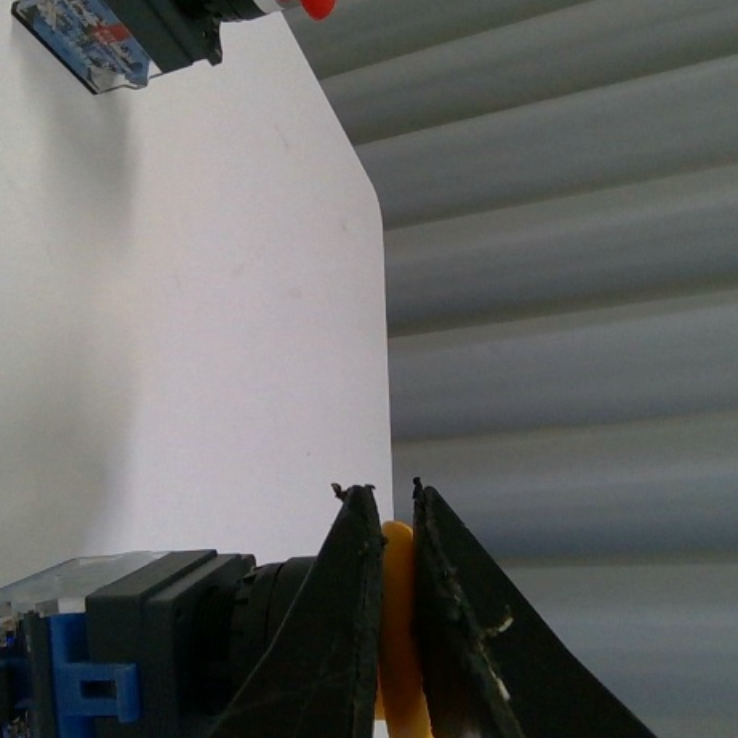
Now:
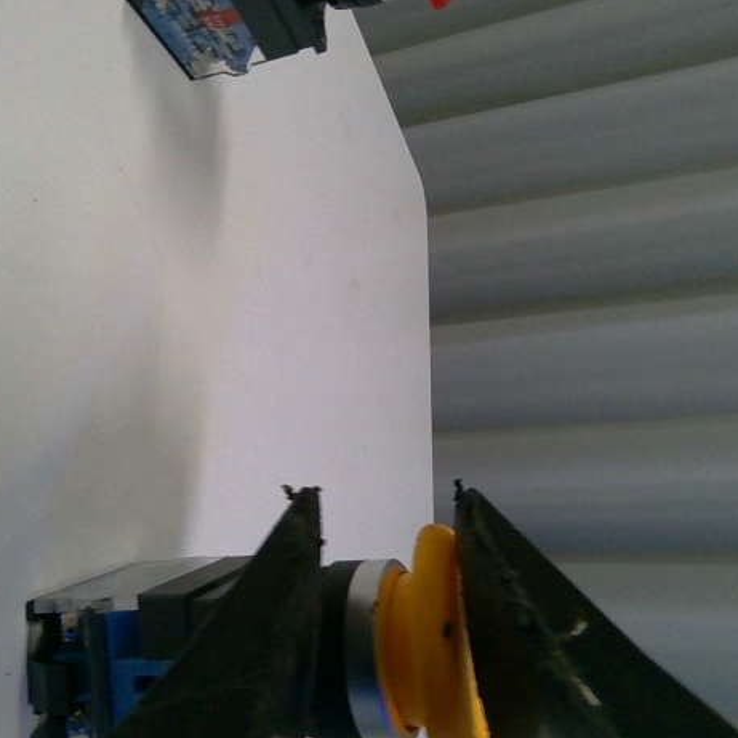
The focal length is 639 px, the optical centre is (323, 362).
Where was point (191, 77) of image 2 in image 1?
[93, 91]
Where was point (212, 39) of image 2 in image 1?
[106, 53]
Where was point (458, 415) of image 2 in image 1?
[428, 423]
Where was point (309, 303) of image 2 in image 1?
[241, 312]
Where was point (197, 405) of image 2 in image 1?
[107, 413]
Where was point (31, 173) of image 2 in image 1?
out of view
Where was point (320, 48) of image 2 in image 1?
[215, 60]
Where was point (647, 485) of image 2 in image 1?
[613, 486]
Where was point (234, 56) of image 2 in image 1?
[131, 70]
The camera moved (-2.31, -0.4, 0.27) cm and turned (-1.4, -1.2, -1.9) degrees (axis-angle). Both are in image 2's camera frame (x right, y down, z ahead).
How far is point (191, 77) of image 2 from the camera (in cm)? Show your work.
Match in image 1: (93, 91)
Lens distortion: small
With the camera's turn undone = (93, 91) rotated by (1.4, 1.2, 1.9) degrees = (115, 67)
Disparity in x = 115 - 191 = -76 px
Pixels from centre = 115 - 323 = -208 px
Depth = (focal length × move right - pixels from centre × move ahead) / disparity = (639 × (-2.31) - (-208) × 0.27) / (-76) = (-1476.09 - (-56.16)) / (-76) = -1419.93 / (-76) = 18.7 cm
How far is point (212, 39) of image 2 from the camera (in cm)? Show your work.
Match in image 1: (106, 53)
Lens distortion: small
With the camera's turn undone = (106, 53) rotated by (1.4, 1.2, 1.9) degrees = (129, 29)
Disparity in x = 129 - 212 = -83 px
Pixels from centre = 129 - 323 = -194 px
Depth = (focal length × move right - pixels from centre × move ahead) / disparity = (639 × (-2.31) - (-194) × 0.27) / (-83) = (-1476.09 - (-52.38)) / (-83) = -1423.71 / (-83) = 17.2 cm
